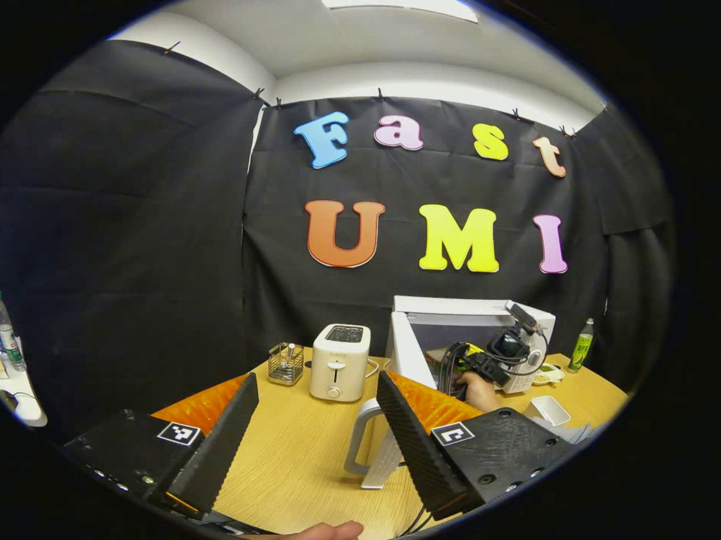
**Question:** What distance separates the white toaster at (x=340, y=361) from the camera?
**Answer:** 45.1 centimetres

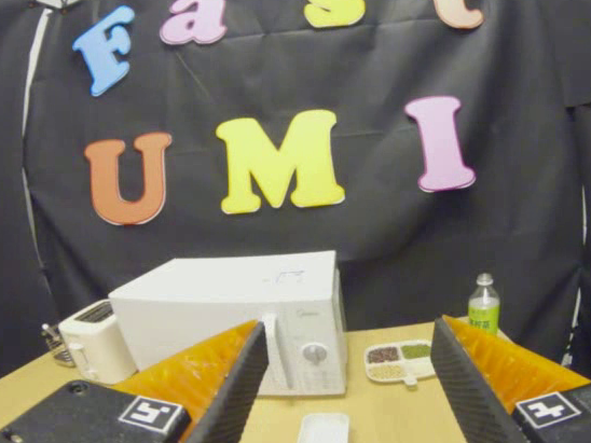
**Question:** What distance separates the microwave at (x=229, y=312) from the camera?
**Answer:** 55.0 centimetres

